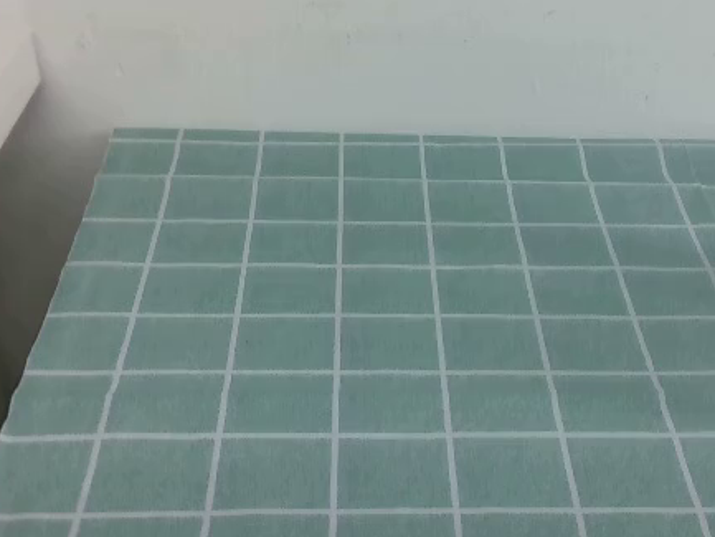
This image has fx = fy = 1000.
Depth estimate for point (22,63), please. 24.2 inches
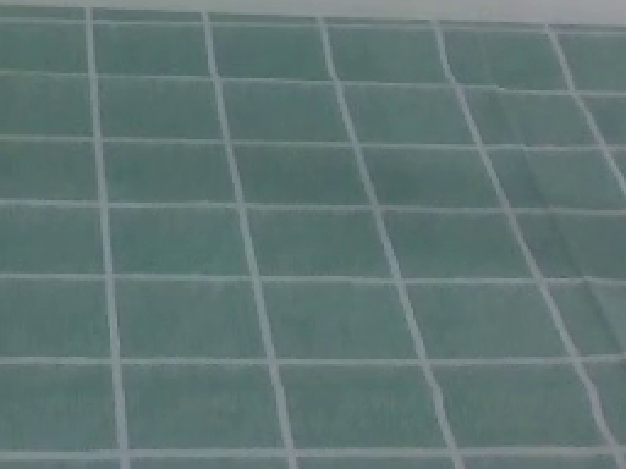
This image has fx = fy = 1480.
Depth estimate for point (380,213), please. 21.7 inches
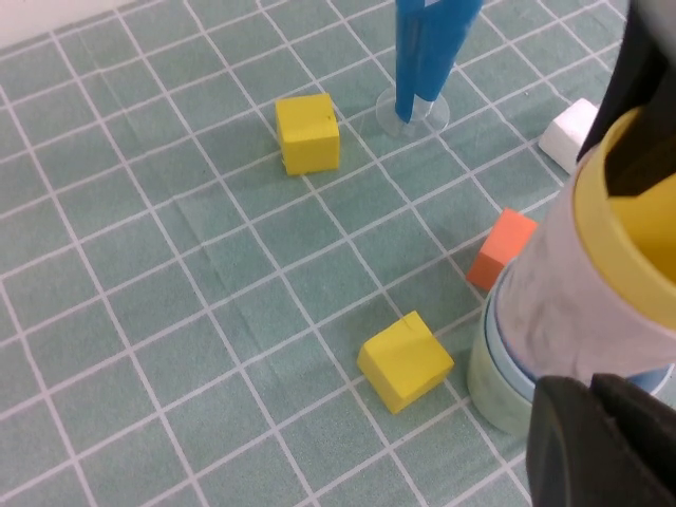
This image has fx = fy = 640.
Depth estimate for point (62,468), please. 13.8 inches
